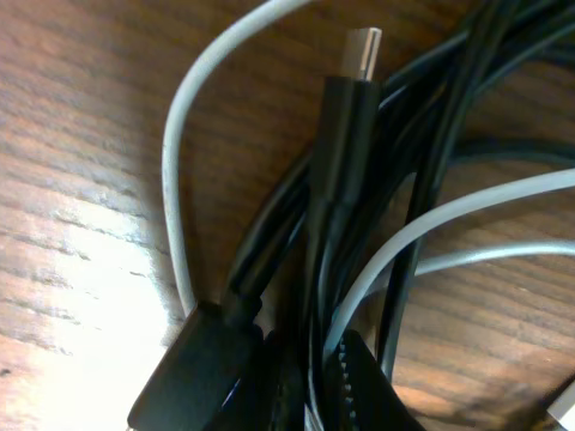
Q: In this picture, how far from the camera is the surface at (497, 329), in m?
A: I'd say 0.098 metres.
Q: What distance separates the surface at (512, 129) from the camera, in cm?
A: Its depth is about 8.0 centimetres.
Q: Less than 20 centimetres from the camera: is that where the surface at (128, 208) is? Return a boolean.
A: true
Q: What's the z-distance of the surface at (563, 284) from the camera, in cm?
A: It's roughly 9.4 centimetres from the lens.
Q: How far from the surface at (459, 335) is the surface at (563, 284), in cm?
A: Best guess: 2.9 centimetres.
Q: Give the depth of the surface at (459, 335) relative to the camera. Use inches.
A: That's 3.9 inches.
